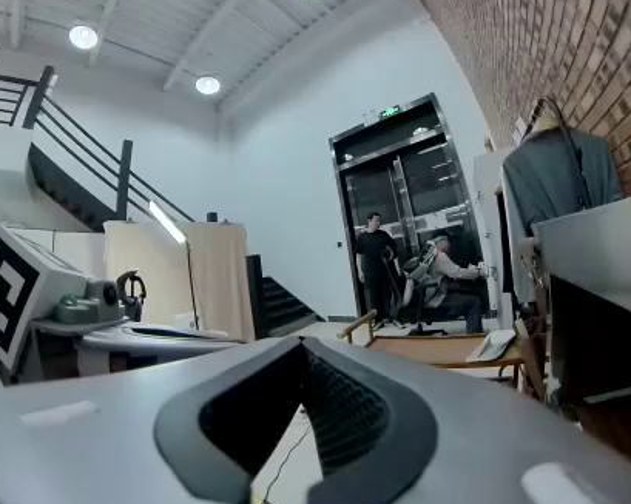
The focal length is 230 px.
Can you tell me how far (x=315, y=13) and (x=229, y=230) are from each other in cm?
479.1

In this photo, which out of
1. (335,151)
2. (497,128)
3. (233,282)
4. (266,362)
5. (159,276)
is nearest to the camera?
(266,362)

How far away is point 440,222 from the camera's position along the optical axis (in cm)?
319.3

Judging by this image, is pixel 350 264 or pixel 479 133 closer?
pixel 479 133

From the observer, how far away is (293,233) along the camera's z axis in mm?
4588

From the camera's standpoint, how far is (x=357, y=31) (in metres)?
3.35

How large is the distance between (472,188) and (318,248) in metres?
2.70

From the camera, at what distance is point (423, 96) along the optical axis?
2952mm

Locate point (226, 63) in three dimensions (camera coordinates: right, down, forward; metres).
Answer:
(-2.091, -4.358, 4.228)

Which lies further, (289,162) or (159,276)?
(289,162)

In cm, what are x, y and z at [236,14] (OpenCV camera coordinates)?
(-152.6, -459.5, 307.9)

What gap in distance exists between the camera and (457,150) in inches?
111.03

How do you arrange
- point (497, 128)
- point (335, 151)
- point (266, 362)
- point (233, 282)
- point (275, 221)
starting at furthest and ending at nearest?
point (275, 221), point (335, 151), point (233, 282), point (497, 128), point (266, 362)

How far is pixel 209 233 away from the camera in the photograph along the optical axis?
306.7 cm

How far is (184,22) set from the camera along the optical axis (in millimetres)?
2903

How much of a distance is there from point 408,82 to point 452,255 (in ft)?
9.16

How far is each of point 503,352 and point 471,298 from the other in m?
1.55

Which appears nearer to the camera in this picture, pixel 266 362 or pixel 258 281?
pixel 266 362

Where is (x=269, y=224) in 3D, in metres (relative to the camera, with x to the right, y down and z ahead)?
(-0.995, -0.589, 4.926)

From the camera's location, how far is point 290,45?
4.07 meters

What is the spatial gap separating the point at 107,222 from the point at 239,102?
14.943ft

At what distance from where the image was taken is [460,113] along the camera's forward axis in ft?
8.87

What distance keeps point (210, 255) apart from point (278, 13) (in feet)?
15.98
